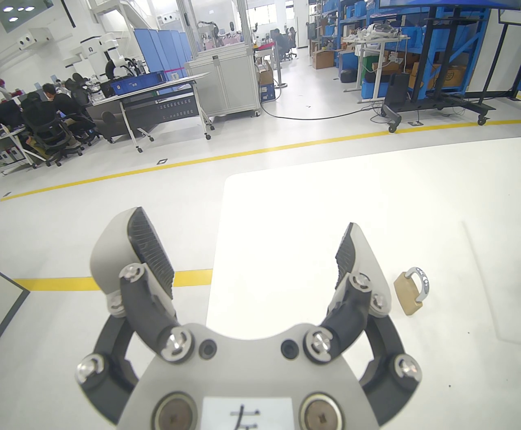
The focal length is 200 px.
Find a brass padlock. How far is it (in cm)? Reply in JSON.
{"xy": [411, 300], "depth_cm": 22.9}
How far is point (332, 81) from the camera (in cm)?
381.4
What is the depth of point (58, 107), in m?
3.290
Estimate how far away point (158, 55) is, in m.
5.286
